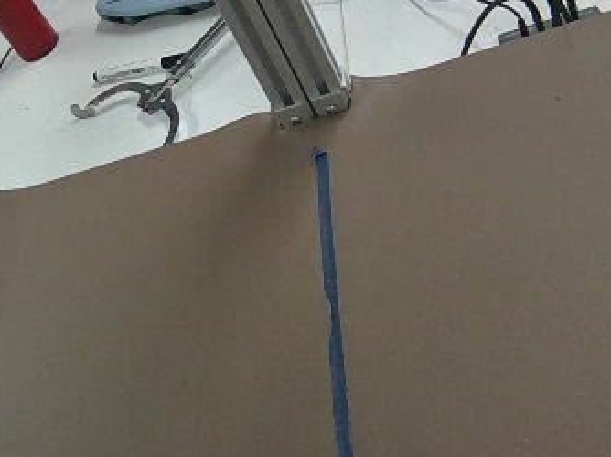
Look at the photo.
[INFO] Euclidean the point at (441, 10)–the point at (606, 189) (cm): 39.0
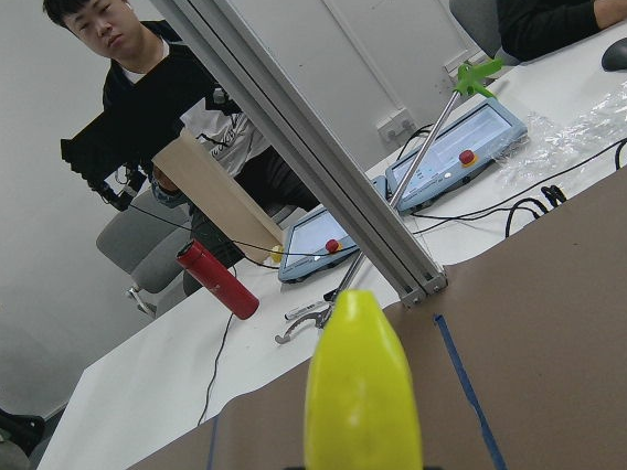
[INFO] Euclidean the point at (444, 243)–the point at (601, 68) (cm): 48.8
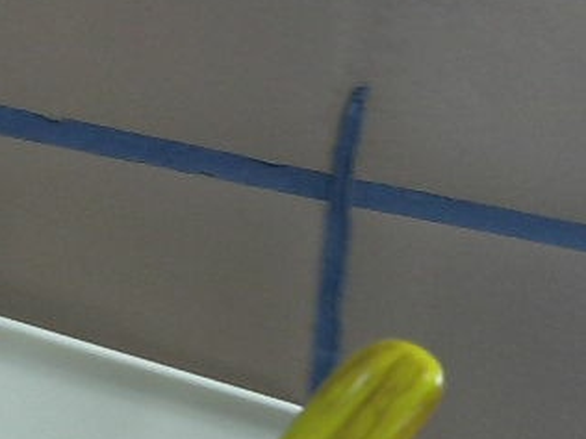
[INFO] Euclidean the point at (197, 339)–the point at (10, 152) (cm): 8.7
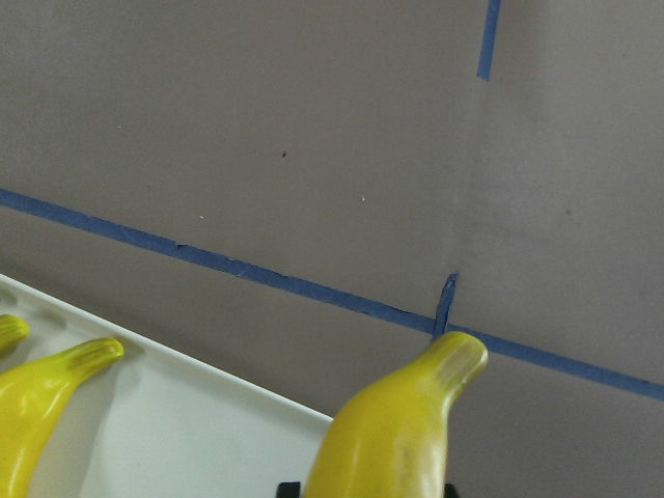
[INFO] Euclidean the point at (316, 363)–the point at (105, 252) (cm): 13.8
